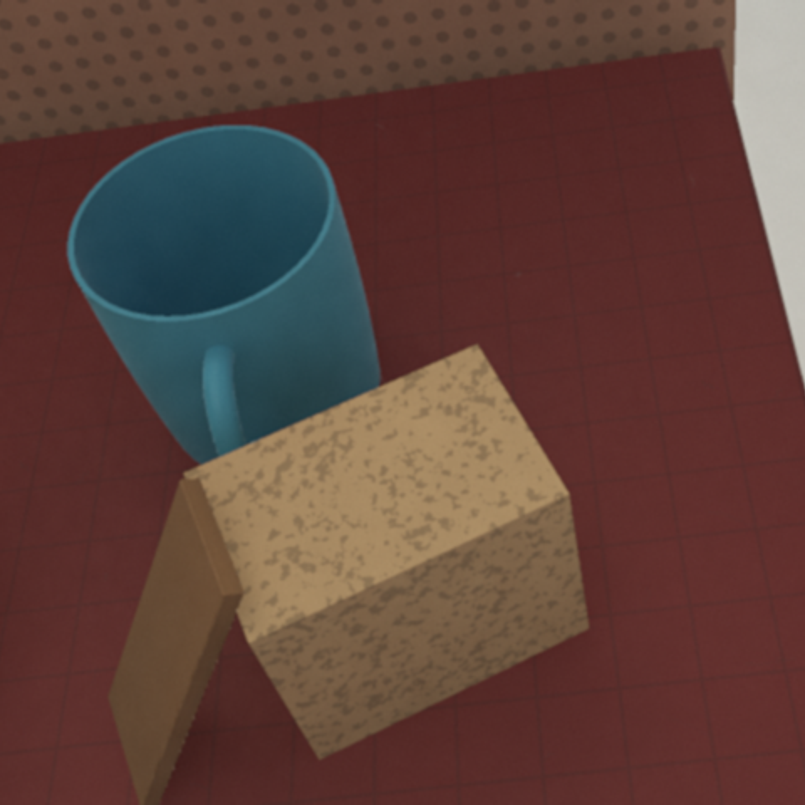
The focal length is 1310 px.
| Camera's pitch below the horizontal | 51° |
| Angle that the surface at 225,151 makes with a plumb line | 0° |
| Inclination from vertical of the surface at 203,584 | 32° |
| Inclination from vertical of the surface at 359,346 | 3° |
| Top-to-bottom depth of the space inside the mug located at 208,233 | 9.5 cm |
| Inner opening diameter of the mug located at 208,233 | 9.2 cm |
